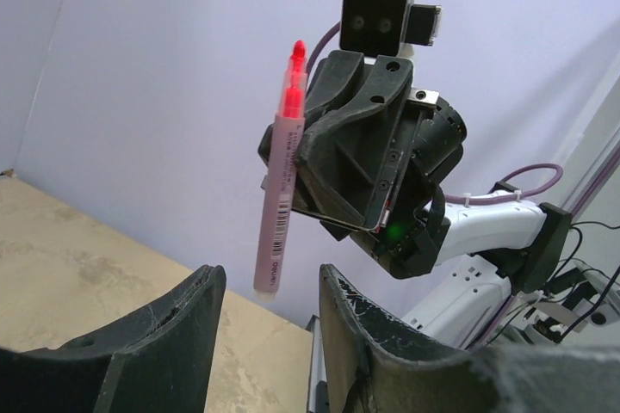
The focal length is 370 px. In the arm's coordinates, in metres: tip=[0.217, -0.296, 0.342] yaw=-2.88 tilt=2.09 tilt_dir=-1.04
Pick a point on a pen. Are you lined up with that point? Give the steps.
Pen: pixel (275, 207)
Where the gripper would land if lowered vertically: (270, 270)
Error right in the picture ≈ -0.009 m
Error up in the picture ≈ 0.002 m
Picture right, in the arm's axes = (cos(yaw), sin(yaw)) = (cos(-2.88), sin(-2.88)) = (-0.966, -0.259)
Picture up, in the arm's axes = (-sin(yaw), cos(yaw)) = (0.259, -0.966)
Move = error right × picture right + error up × picture up = -0.009 × (-0.966, -0.259) + 0.002 × (0.259, -0.966) = (0.009, 0.000) m
New position = tip + move = (0.217, -0.296) + (0.009, 0.000) = (0.226, -0.296) m
Length of the move = √(0.009² + 0.000²) = 0.009 m
Lined up (within 0.02 m)? 0.009 < 0.02, so yes
